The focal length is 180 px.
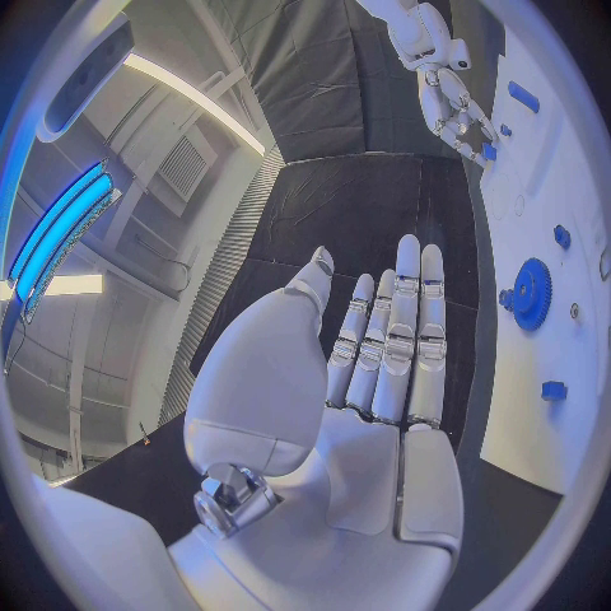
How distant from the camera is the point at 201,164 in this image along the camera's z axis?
164.3cm

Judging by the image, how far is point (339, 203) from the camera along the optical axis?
3.192 ft

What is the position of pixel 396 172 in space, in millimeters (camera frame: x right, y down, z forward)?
(556, -679, 881)

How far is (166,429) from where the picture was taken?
0.535m

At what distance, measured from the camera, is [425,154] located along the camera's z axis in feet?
2.838

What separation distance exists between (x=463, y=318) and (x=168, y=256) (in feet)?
8.230

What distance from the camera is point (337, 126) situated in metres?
0.967

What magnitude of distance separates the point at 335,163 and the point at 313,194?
0.287 m

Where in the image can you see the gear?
(528, 293)

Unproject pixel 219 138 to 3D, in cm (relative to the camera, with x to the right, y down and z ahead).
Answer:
(-122.1, -185.9, 175.8)

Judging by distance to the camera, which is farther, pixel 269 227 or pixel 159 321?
pixel 159 321

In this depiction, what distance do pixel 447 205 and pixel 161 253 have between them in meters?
2.529

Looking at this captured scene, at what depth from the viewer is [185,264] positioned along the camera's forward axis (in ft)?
5.316

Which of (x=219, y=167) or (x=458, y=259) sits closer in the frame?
(x=458, y=259)

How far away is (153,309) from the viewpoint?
1.445 m

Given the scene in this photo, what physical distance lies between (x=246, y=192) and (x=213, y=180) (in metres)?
0.727

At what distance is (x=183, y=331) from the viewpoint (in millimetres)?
1340

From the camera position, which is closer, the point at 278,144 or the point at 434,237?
the point at 434,237
